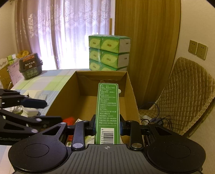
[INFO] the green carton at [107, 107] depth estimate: 11.7 centimetres
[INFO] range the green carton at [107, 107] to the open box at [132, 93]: 17.4 centimetres
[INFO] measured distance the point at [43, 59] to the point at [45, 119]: 177.1 centimetres
